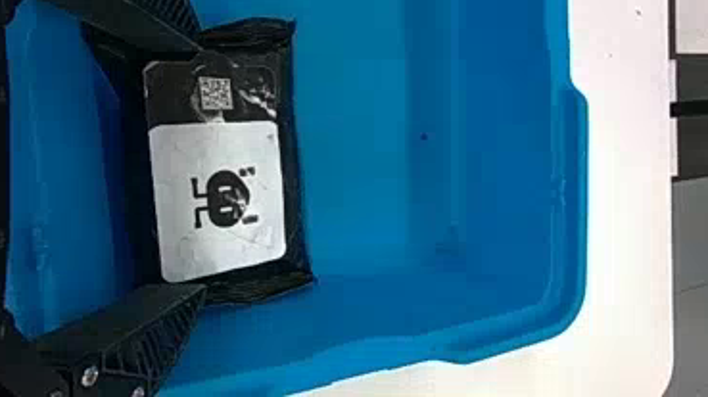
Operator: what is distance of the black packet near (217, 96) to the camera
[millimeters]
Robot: approximately 177 mm
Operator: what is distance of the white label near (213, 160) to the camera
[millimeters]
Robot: approximately 177 mm
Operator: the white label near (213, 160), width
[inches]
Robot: approximately 2.2 in
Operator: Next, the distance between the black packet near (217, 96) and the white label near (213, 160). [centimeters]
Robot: approximately 2.7 cm
